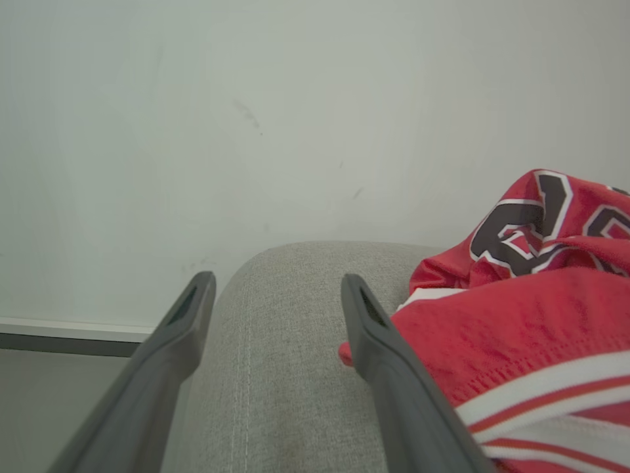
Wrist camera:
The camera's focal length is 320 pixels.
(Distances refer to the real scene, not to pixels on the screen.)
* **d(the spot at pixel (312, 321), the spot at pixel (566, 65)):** 46.3cm
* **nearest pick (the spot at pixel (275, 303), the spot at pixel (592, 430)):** the spot at pixel (592, 430)
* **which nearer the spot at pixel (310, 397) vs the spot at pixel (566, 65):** the spot at pixel (310, 397)
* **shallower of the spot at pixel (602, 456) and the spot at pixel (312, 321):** the spot at pixel (602, 456)
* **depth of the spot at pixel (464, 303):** 13.3cm
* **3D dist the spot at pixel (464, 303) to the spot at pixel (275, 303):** 13.6cm
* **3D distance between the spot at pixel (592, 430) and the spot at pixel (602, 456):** 0.9cm
